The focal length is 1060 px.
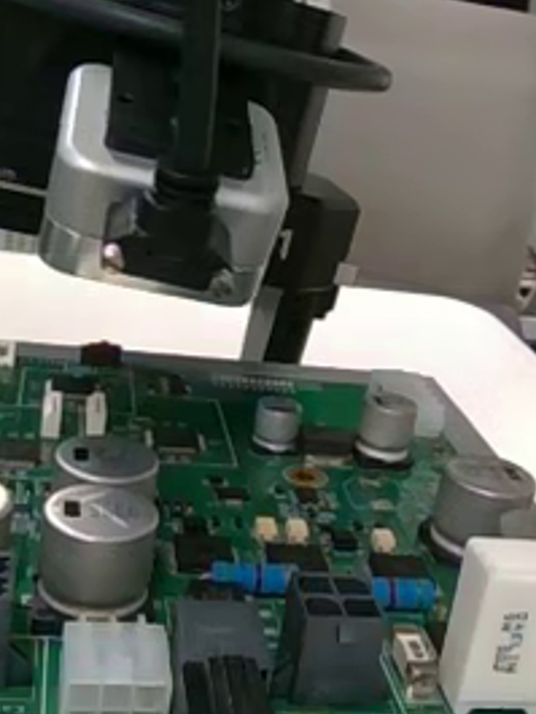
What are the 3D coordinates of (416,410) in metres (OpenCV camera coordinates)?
(0.031, 0.012, 0.225)

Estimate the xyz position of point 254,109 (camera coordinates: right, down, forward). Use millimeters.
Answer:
(-3, -48, 205)

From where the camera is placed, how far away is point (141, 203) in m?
0.171

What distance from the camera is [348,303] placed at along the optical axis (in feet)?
2.855

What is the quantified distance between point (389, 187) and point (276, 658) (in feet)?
5.647

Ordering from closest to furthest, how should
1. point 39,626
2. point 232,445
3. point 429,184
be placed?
point 39,626
point 232,445
point 429,184

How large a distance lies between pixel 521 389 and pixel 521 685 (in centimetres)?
60.7

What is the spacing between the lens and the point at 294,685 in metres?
0.145

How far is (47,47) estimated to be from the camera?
23.5 cm

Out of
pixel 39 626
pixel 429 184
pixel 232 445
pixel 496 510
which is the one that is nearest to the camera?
pixel 39 626

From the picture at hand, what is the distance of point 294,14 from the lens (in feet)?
0.794

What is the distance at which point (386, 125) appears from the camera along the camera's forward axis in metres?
1.823

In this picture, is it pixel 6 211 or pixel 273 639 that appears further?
pixel 6 211

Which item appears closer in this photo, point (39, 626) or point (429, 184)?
point (39, 626)

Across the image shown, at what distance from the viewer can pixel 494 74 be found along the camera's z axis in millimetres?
1826

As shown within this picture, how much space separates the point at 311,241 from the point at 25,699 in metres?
0.138

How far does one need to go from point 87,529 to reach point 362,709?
0.048m

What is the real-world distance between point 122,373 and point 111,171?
90mm

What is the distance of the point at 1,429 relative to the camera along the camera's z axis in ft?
0.717

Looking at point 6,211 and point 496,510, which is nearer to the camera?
point 496,510

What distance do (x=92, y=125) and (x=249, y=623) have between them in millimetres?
88

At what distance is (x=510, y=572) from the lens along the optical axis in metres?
0.141

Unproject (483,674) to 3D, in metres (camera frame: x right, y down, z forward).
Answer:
(0.030, 0.044, 0.145)
